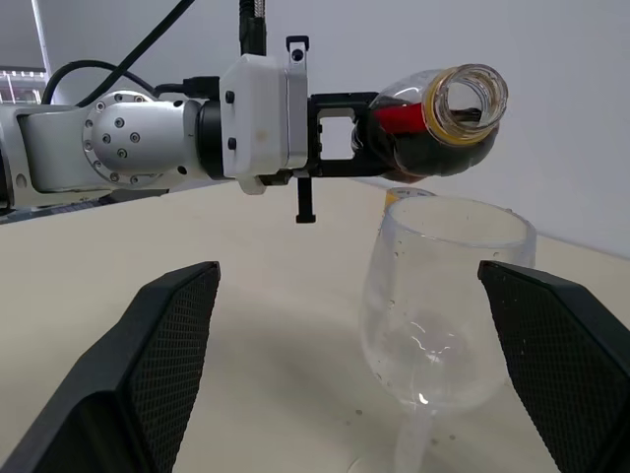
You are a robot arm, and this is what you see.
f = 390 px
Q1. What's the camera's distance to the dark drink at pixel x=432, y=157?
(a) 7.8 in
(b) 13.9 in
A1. a

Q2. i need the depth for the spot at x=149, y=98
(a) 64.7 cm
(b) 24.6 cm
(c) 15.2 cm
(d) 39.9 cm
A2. b

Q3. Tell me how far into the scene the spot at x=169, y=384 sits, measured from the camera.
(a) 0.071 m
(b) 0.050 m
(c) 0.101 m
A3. a

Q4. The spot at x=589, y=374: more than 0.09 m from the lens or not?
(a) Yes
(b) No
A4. b

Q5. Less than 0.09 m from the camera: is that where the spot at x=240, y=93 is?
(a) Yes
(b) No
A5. b

